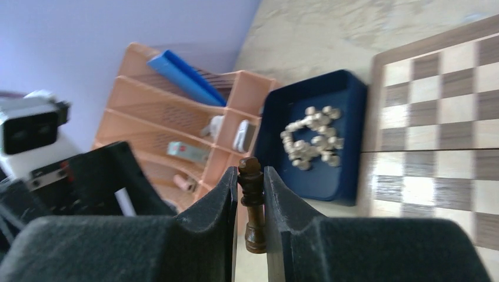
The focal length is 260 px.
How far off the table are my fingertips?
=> I'd estimate 9.4 inches.
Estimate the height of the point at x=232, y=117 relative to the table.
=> Its height is 2.8 inches.
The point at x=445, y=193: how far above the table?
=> Its height is 1.0 inches.
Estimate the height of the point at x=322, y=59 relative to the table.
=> It's 0.0 inches up.
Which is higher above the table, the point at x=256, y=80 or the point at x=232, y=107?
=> The point at x=232, y=107 is higher.
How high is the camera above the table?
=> It's 12.9 inches up.
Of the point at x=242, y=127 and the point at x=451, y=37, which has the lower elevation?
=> It's the point at x=451, y=37.
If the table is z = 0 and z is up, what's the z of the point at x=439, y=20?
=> Its height is 0.0 inches.
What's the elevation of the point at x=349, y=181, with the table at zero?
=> Its height is 1.5 inches.
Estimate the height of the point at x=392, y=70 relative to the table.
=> It's 1.0 inches up.
